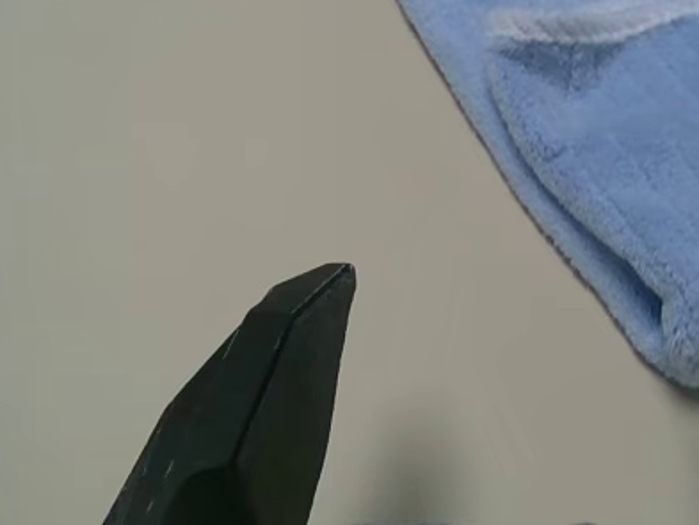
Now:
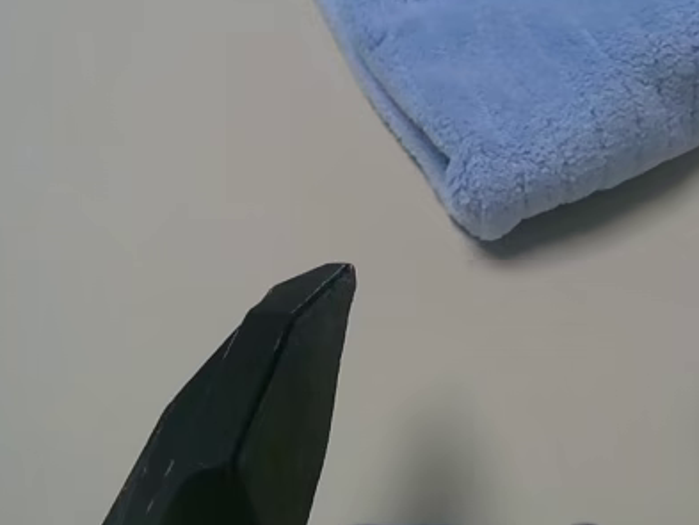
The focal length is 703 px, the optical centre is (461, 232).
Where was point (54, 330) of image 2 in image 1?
hidden
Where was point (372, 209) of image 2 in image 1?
[504, 315]
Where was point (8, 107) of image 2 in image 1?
[82, 183]
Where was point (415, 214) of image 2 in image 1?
[550, 322]
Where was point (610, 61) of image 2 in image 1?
out of view
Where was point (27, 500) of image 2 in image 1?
out of view
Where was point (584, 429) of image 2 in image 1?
out of view
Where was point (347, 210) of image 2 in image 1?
[478, 317]
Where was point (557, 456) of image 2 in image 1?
out of view
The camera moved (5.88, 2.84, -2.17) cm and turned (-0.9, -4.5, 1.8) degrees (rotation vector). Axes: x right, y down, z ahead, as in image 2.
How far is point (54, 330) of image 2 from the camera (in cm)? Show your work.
In image 1: hidden, so can't triangulate
Depth by eye ≈ 19.2 cm
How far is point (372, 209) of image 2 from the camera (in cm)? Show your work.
In image 1: (504, 315)
Lens distortion: small
Without the rotation = (504, 315) rotated by (0.9, 4.5, -1.8) degrees = (562, 302)
Disparity in x = 562 − 372 = 190 px
Pixels from centre = 562 − 461 = 101 px
Depth = (focal length × move right − pixels from centre × move ahead) ÷ disparity = (703 × 5.88 − 101 × (-2.17)) ÷ 190 = (4133.64 − (-219.17)) ÷ 190 = 4352.81 ÷ 190 = 22.9 cm
